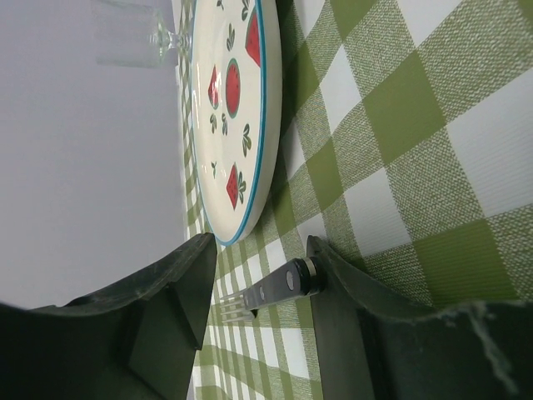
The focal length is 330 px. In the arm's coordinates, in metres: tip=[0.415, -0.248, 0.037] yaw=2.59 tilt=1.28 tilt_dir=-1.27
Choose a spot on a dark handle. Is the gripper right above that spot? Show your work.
Dark handle: pixel (296, 279)
Where the gripper would land: (306, 233)
Offset right in the picture: about 0.038 m (measured in the arm's xy plane; from this camera angle, the point appears left of the landing spot)
Offset up in the picture: about -0.004 m
Picture right, in the arm's axes = (cos(yaw), sin(yaw)) = (cos(2.59), sin(2.59)) = (-0.852, 0.524)
Picture up, in the arm's axes = (-sin(yaw), cos(yaw)) = (-0.524, -0.852)
Move = offset right * picture right + offset up * picture up = 0.038 * (-0.852, 0.524) + (-0.004) * (-0.524, -0.852) = (-0.030, 0.023) m
Target = tip + move = (0.415, -0.248) + (-0.030, 0.023) = (0.385, -0.225) m
Length of the move = sqrt((-0.030)^2 + 0.023^2) = 0.038 m
Lined up (within 0.02 m)? 0.038 >= 0.02, so no
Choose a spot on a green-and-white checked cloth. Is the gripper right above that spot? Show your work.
Green-and-white checked cloth: pixel (404, 166)
Where the gripper would land: (306, 233)
Offset right in the picture: about 0.059 m
Offset up in the picture: about 0.038 m
Picture right, in the arm's axes = (cos(yaw), sin(yaw)) = (cos(2.59), sin(2.59)) = (-0.852, 0.524)
Picture up, in the arm's axes = (-sin(yaw), cos(yaw)) = (-0.524, -0.852)
Move = offset right * picture right + offset up * picture up = 0.059 * (-0.852, 0.524) + 0.038 * (-0.524, -0.852) = (-0.070, -0.001) m
Target = tip + move = (0.415, -0.248) + (-0.070, -0.001) = (0.345, -0.249) m
Length of the move = sqrt((-0.070)^2 + (-0.001)^2) = 0.070 m
Lined up (within 0.02 m)? 0.070 >= 0.02, so no
